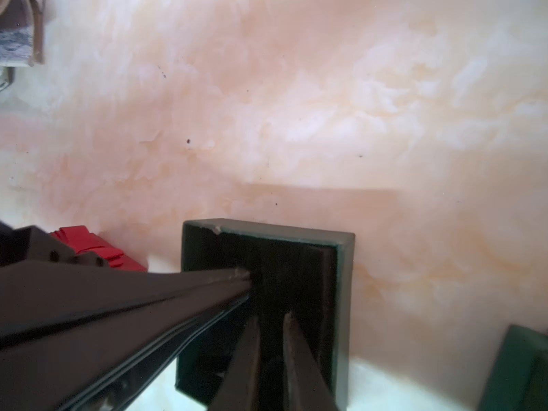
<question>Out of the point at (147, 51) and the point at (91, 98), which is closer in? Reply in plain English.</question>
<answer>The point at (147, 51).</answer>
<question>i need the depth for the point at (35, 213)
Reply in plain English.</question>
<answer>Roughly 10.3 in from the viewpoint.</answer>
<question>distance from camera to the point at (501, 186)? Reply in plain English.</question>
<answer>I'd estimate 3.5 in.</answer>
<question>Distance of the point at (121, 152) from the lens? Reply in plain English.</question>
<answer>It's 7.5 in away.</answer>
